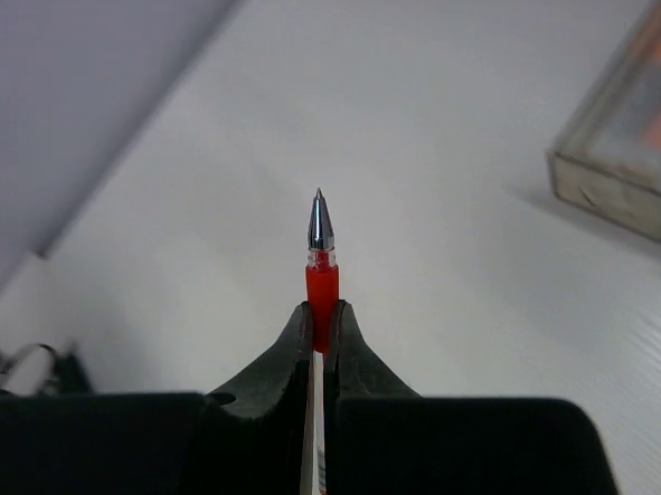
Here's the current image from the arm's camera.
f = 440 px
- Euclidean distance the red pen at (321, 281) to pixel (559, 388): 21.9 centimeters
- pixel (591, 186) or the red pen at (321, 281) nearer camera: the red pen at (321, 281)
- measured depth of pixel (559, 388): 27.4 centimeters
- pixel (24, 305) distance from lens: 57.8 centimeters
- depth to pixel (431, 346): 32.0 centimeters
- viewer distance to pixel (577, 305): 28.5 centimeters
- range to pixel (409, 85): 40.2 centimeters
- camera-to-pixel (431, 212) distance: 35.4 centimeters
